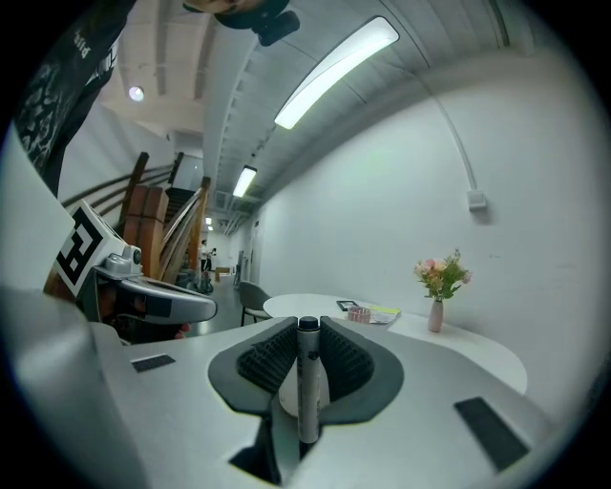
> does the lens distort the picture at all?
yes, it's a fisheye view with curved lines and dark corners.
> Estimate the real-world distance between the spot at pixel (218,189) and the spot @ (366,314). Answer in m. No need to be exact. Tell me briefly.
Best guess: 4.0 m.
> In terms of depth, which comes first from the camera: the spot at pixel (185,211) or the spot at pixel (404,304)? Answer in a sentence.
The spot at pixel (404,304) is closer to the camera.
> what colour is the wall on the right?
white
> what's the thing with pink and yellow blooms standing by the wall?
a vase of flowers
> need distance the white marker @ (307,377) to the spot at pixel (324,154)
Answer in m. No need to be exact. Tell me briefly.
Roughly 1.9 m.
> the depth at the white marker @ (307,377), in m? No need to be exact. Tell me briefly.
Looks like 0.1 m.
